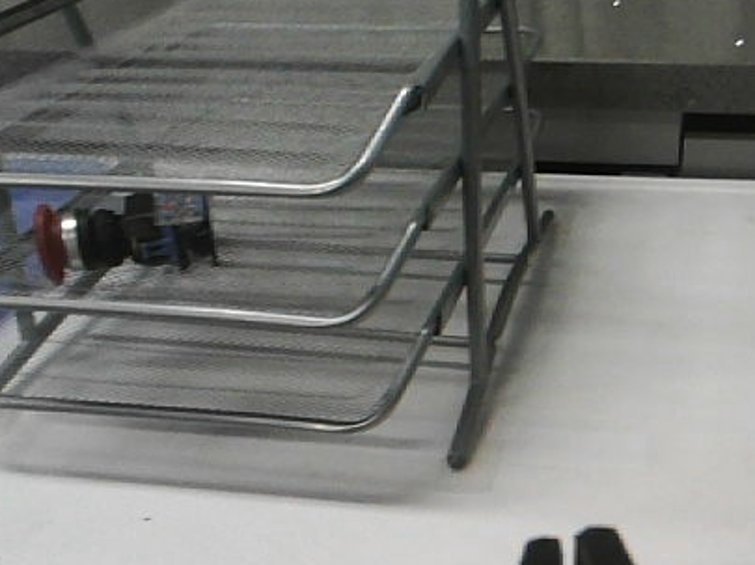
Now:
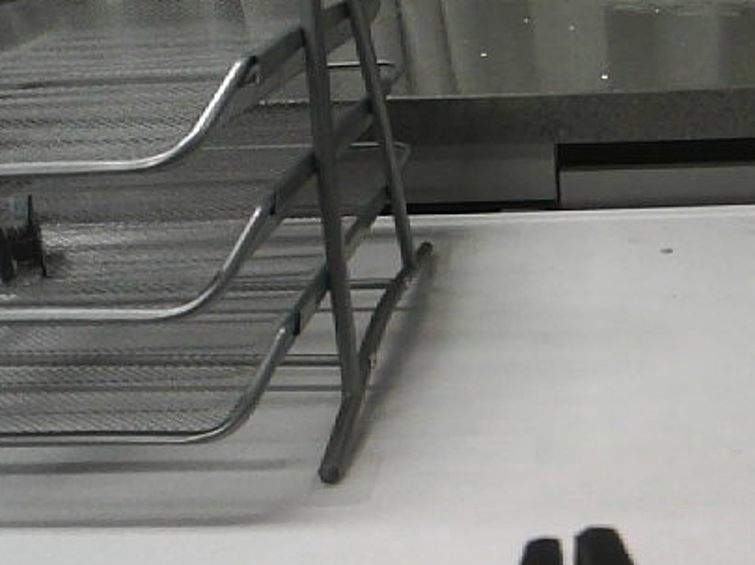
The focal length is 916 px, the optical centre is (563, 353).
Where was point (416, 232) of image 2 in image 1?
[540, 196]
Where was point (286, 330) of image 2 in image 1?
[427, 332]
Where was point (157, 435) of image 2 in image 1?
[310, 422]
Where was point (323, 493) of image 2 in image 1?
[450, 478]
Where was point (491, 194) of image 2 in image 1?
[613, 157]
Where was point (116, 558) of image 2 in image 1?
[271, 526]
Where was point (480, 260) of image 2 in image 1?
[600, 232]
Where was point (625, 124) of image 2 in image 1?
out of view
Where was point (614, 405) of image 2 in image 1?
[723, 409]
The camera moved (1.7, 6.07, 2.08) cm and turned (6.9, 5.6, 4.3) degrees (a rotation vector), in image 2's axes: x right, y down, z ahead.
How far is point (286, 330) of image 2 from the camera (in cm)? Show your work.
Same point in image 1: (427, 332)
Lens distortion: small
With the camera's turn undone = (427, 332) rotated by (-6.9, -5.6, -4.3) degrees = (336, 457)
Disparity in y = 457 - 330 = 127 px
Pixels from centre = 457 - 353 = 104 px
Depth = (focal length * move down - pixels from centre * move ahead) / disparity = (916 * 6.07 - 104 * 2.08) / 127 = (5560.12 - 216.32) / 127 = 5343.8 / 127 = 42.1 cm
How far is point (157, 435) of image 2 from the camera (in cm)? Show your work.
Same point in image 1: (310, 422)
Lens distortion: small
With the camera's turn undone = (310, 422) rotated by (-6.9, -5.6, -4.3) degrees = (216, 562)
Disparity in y = 562 - 435 = 127 px
Pixels from centre = 562 - 353 = 209 px
Depth = (focal length * move down - pixels from centre * move ahead) / disparity = (916 * 6.07 - 209 * 2.08) / 127 = (5560.12 - 434.72) / 127 = 5125.4 / 127 = 40.4 cm
